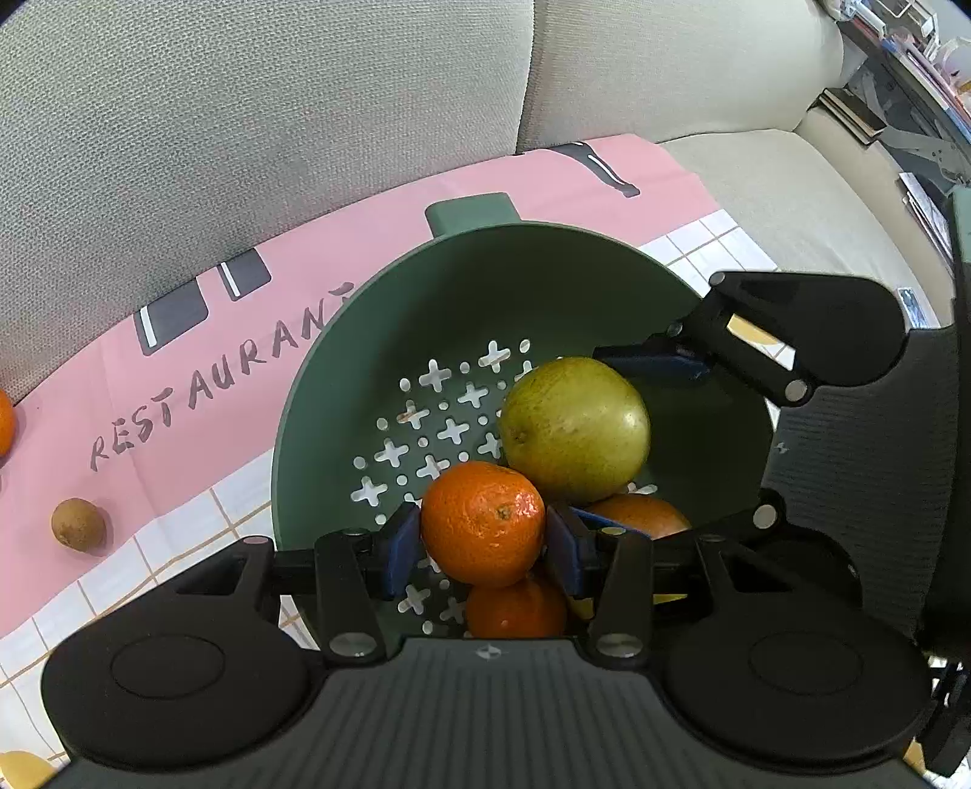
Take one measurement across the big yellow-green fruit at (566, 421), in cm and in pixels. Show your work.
Real size ≈ 6.2 cm
Edge pixels: (520, 379), (630, 479)
Size in the image = √((630 − 520)² + (479 − 379)²) = 149 px
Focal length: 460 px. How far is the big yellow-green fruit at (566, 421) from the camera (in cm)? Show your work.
Distance from the camera = focal length × real size / size in the image = 460 × 6.2 / 149 = 19.1 cm
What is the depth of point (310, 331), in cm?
21.4
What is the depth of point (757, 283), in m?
0.146
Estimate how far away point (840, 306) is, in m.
0.116
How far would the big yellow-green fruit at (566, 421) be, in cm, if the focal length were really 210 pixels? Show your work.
Distance from the camera = focal length × real size / size in the image = 210 × 6.2 / 149 = 8.7 cm
